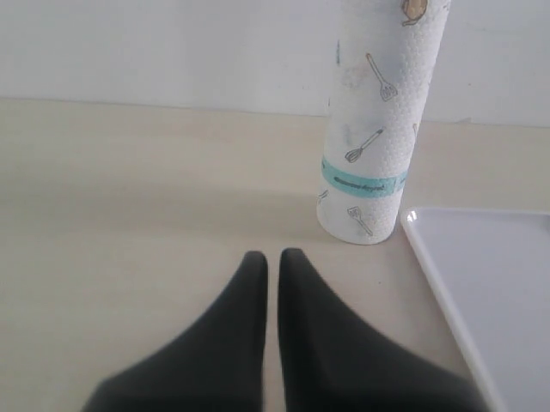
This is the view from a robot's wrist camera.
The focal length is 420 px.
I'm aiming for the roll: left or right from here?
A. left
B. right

B.

